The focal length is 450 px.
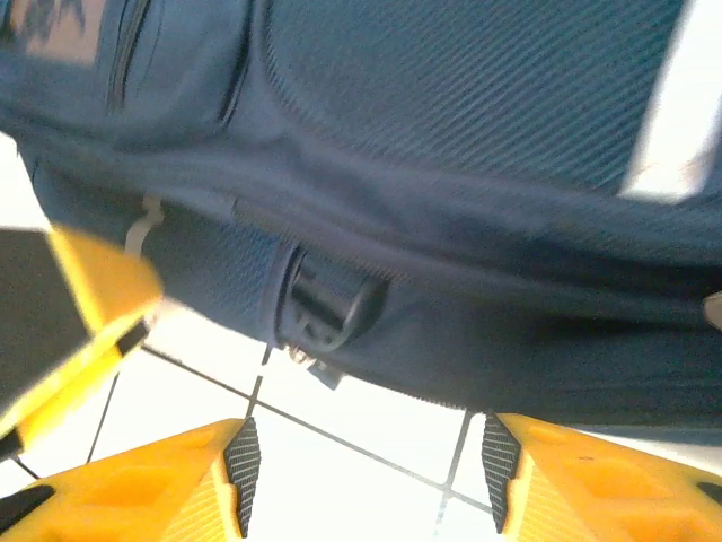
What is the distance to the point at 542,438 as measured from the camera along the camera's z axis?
78 millimetres

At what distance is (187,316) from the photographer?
0.245m

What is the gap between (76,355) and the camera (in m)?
0.120

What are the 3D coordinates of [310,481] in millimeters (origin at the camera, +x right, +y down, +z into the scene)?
(-22, 89, 193)

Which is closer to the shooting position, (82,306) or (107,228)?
(82,306)

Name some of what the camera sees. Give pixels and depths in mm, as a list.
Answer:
- dark buckle (327,305): 147 mm

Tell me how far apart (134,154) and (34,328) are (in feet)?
0.239

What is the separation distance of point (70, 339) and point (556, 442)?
12.2cm

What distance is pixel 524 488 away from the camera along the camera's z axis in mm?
72

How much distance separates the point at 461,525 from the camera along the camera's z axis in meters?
0.163

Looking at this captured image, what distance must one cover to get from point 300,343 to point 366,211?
0.062 meters

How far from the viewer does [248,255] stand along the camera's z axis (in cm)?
16.5

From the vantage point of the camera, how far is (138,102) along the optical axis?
157 millimetres

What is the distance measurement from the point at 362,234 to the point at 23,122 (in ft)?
0.569

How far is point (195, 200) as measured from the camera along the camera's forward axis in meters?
0.151

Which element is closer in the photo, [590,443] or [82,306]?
[590,443]

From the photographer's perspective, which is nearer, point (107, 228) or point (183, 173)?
point (183, 173)

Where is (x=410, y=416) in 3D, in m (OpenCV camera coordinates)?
(0.020, 0.057, 0.180)
